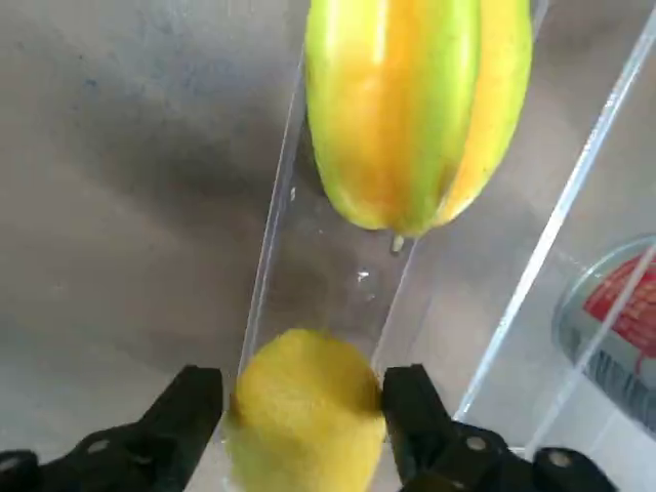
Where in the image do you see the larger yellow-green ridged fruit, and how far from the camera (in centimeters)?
(415, 101), 10.7 centimeters

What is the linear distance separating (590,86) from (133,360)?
0.827ft

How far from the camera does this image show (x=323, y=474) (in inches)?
4.74

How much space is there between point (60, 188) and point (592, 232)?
25.6 cm

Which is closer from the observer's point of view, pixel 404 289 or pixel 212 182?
pixel 212 182

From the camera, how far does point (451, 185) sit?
11.8 centimetres

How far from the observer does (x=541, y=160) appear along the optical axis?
0.19 meters

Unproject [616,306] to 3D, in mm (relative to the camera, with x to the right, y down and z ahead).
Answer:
(81, 16, 111)

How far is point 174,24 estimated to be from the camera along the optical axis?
0.459ft

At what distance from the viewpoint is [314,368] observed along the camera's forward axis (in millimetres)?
133

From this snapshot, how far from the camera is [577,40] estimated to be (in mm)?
168

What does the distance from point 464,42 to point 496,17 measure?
0.02m

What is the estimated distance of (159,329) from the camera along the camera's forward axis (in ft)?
0.63

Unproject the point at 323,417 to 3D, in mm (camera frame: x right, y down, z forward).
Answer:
(-2, 52, 122)

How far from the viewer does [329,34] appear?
4.22 inches

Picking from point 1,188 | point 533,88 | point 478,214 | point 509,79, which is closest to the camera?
point 509,79

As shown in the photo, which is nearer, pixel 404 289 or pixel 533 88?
pixel 533 88

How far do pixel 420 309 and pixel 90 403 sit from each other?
0.18m
